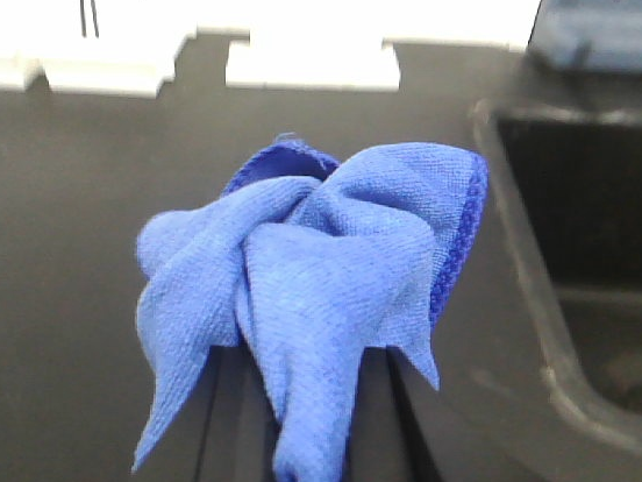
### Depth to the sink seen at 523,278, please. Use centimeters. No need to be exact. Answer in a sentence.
The sink seen at 523,278 is at a depth of 48 centimeters.

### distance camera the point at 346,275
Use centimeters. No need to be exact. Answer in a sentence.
The estimated depth of the point at 346,275 from the camera is 11 centimeters.

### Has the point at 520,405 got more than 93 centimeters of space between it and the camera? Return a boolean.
false

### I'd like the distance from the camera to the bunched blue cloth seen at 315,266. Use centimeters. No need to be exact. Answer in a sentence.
Seen from the camera, the bunched blue cloth seen at 315,266 lies at a depth of 11 centimeters.

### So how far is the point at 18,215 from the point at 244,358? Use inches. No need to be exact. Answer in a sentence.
Measured in 3D, the distance from the point at 18,215 to the point at 244,358 is 19 inches.

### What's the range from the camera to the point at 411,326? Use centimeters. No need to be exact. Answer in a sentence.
The point at 411,326 lies at roughly 13 centimeters from the camera.

